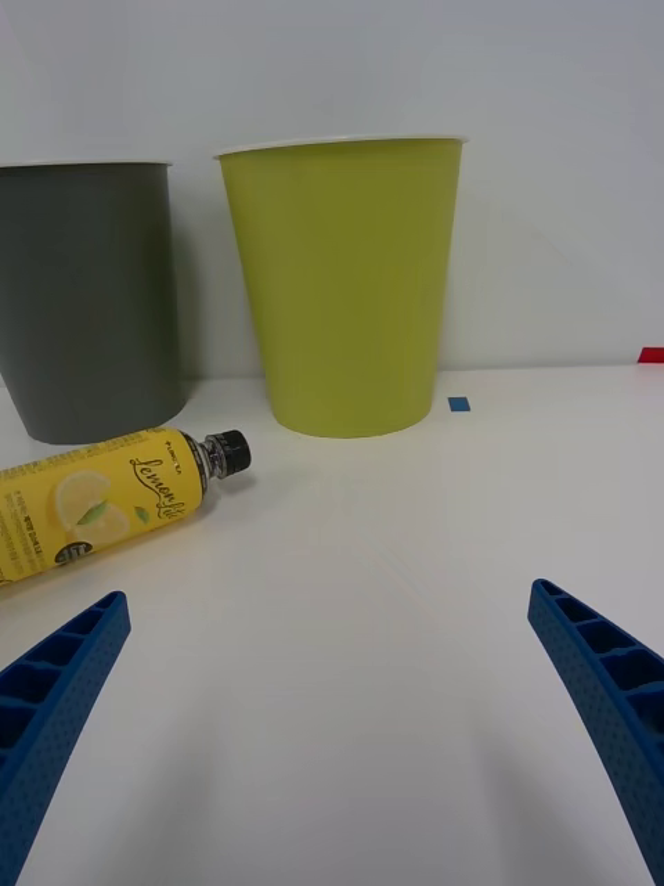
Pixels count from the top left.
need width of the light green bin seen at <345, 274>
6.5 inches
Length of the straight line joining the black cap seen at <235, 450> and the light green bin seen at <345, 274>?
6.1 inches
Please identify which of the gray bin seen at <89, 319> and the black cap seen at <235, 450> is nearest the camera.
The black cap
